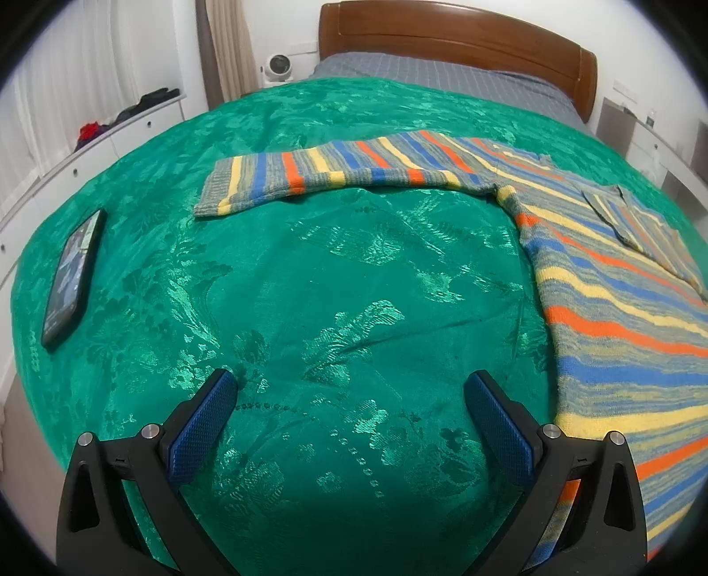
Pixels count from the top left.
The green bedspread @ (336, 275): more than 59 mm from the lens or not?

Yes

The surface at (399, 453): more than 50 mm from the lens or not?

Yes

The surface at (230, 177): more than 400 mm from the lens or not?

No

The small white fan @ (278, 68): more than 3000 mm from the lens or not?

No

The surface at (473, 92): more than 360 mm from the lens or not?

Yes

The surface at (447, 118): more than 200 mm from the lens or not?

Yes

